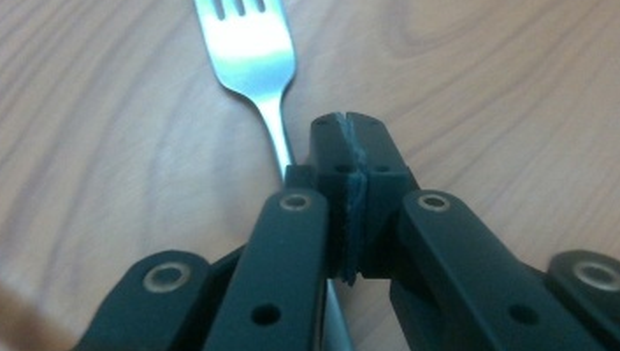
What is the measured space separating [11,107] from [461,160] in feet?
0.412

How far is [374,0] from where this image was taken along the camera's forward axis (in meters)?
0.117

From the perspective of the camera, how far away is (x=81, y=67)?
0.338 ft

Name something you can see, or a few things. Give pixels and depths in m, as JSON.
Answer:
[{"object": "fork", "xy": [248, 51], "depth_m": 0.108}]

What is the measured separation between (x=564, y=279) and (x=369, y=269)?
39mm

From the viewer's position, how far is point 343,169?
3.30 inches

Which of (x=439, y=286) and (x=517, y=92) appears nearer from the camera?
(x=439, y=286)

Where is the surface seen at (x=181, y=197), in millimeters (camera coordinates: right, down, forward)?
(-35, 6, 103)

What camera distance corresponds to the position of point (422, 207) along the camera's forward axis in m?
0.077

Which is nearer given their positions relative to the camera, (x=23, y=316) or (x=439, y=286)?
(x=439, y=286)

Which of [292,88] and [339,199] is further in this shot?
[292,88]

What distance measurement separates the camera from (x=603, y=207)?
12.3 cm

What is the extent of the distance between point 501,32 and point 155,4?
0.106m

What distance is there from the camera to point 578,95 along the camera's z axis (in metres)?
0.125

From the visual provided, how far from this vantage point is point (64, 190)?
3.92 inches

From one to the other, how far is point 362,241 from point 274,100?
0.156ft

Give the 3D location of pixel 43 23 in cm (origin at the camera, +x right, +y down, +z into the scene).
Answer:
(-7.1, -4.0, 10.3)

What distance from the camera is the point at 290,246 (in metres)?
0.067
